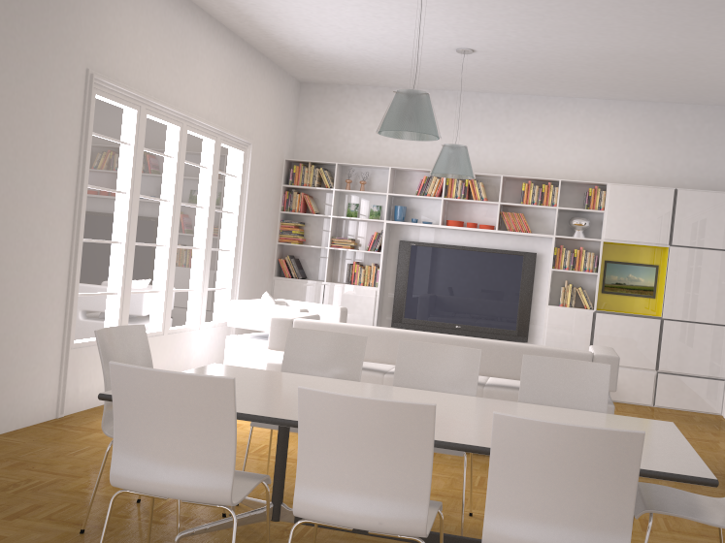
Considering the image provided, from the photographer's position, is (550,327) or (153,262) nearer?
(153,262)

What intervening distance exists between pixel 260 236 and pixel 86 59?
4107 millimetres

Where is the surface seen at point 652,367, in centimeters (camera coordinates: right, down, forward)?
(327, 108, 964)

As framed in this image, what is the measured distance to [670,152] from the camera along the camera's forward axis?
9.98 m

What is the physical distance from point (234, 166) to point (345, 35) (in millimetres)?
1864

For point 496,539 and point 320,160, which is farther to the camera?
point 320,160

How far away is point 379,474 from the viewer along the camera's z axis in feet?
9.51

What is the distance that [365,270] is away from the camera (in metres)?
10.5

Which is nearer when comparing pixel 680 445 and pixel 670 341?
pixel 680 445

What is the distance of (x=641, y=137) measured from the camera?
10.1 meters

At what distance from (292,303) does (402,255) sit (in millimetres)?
2004

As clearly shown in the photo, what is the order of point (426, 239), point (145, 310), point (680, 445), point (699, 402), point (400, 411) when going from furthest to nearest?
point (426, 239) → point (699, 402) → point (145, 310) → point (680, 445) → point (400, 411)

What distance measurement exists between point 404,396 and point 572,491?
153 centimetres

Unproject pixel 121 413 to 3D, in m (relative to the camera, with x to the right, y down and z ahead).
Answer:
(-0.87, 0.51, 3.11)

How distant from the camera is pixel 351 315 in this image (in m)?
10.4

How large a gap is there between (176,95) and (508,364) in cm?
376

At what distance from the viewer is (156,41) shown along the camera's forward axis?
717 centimetres

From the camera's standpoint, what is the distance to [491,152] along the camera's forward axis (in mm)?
10441

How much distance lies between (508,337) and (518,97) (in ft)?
9.52

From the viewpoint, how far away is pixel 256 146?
9.66m

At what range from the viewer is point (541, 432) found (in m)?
2.71

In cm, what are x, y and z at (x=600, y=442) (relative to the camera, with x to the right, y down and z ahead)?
(74, 54, 267)

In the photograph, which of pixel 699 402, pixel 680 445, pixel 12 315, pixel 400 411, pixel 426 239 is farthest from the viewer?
pixel 426 239
